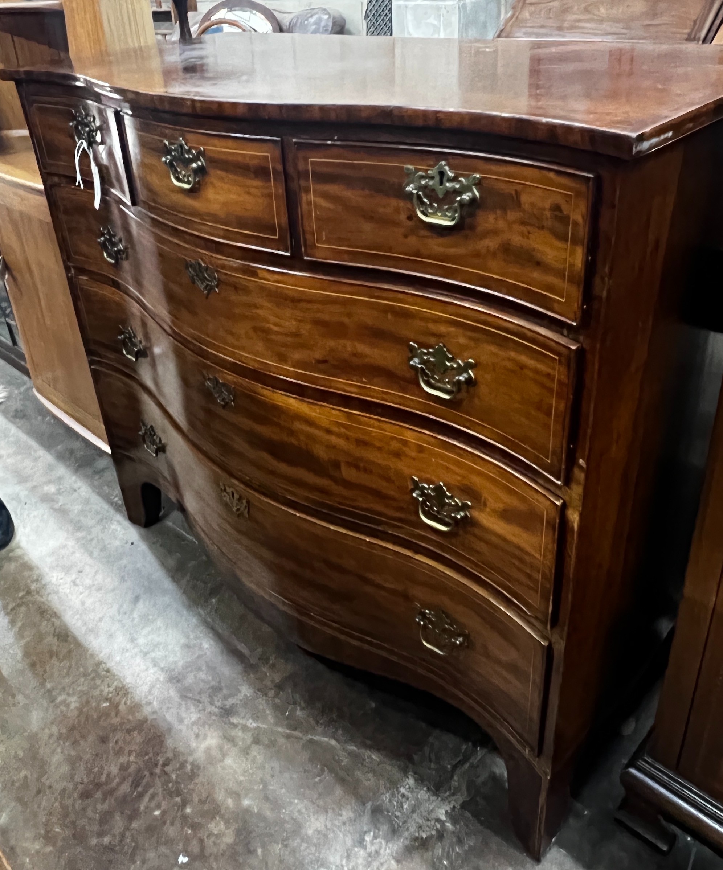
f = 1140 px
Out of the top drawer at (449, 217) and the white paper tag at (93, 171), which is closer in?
top drawer
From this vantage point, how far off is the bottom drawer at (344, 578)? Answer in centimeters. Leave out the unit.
157.5
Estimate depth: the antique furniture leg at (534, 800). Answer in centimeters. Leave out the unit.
150.1
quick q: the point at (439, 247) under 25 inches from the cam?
No
